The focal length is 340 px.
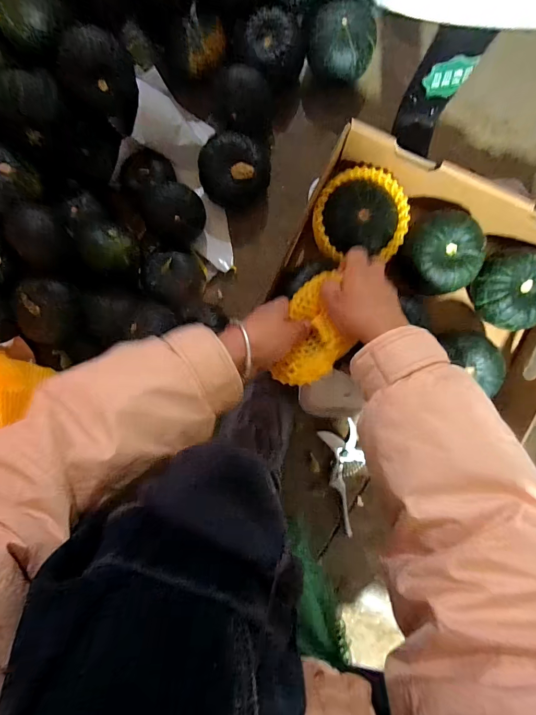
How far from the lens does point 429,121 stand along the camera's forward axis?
0.465 m

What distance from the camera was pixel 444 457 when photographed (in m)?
0.245

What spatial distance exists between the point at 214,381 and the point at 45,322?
0.328 m

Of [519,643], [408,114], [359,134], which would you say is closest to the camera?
[519,643]

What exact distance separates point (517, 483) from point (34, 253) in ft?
1.934

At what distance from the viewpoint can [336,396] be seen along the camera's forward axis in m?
0.475

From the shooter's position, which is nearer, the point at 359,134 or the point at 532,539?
the point at 532,539

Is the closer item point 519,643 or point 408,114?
point 519,643

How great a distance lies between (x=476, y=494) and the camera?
23.3cm

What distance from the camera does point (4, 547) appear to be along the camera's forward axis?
0.623 feet

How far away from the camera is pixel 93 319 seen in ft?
1.646

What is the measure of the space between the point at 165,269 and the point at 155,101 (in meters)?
0.219

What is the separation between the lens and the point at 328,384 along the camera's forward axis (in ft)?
1.573

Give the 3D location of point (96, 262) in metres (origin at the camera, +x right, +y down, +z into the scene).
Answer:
(-0.244, -0.135, 0.485)

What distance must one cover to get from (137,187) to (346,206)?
30.6cm

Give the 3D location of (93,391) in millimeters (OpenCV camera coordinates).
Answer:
(-133, 26, 259)

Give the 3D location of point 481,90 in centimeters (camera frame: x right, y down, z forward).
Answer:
(32.8, -41.0, 53.1)

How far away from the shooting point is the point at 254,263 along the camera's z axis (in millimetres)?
575

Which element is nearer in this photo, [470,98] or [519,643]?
[519,643]

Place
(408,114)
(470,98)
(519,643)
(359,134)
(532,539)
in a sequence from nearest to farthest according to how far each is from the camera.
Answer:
1. (519,643)
2. (532,539)
3. (359,134)
4. (408,114)
5. (470,98)

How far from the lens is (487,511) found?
0.228m

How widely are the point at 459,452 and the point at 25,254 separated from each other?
1.837ft

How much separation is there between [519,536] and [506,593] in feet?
0.116
